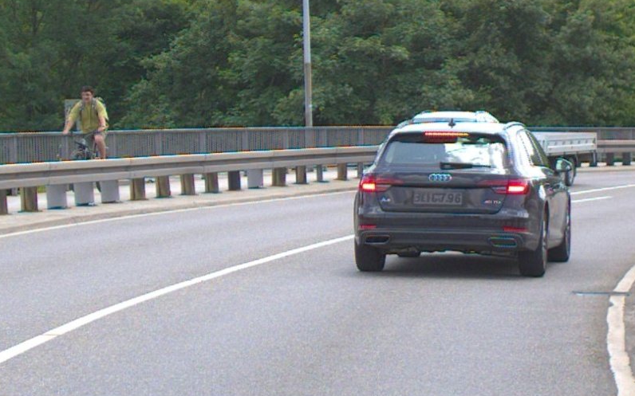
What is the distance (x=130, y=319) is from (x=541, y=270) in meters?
6.14

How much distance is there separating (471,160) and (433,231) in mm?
736

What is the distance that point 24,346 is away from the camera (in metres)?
17.3

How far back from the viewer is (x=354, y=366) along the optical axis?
1639cm

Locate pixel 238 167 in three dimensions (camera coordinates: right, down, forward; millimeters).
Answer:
(-1293, -493, 44842)

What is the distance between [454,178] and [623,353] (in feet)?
23.4

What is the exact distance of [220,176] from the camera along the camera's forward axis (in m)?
44.3

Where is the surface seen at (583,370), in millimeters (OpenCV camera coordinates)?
(1593, 1027, 16457)

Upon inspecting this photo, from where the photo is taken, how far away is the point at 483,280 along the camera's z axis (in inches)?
981

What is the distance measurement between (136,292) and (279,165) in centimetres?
2475

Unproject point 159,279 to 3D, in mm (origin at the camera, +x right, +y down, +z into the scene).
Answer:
(-1386, 711, 23971)

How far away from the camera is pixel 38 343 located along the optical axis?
17.3 m

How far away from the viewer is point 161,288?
22.8 m

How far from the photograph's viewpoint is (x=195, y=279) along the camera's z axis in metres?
24.1

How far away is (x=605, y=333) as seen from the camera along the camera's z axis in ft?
62.6

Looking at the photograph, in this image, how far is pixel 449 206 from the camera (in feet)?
79.1
